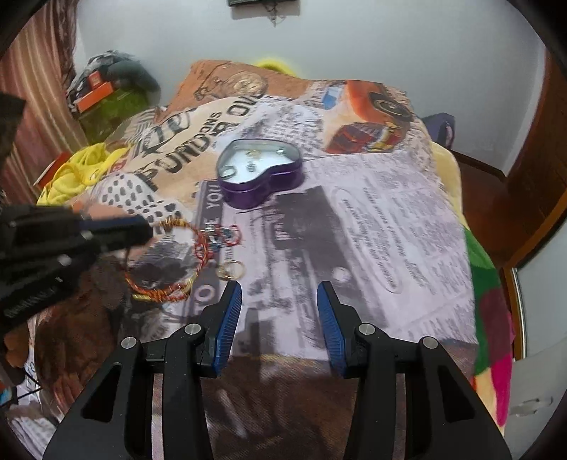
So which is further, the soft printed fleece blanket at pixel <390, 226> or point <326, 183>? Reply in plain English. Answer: Checking the soft printed fleece blanket at pixel <390, 226> against point <326, 183>, the farther from the camera turns out to be point <326, 183>.
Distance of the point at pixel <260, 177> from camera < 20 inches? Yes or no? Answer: Yes
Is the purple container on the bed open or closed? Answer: Open
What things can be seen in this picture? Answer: A bed with patterned covers, an open purple container, a looped beaded-looking strand, a small round item, a yellow cloth, curtains and black gripper parts.
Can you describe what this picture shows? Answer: Black gripper parts reach over a bed with patterned covers, where an open purple container and a few small items are lying.
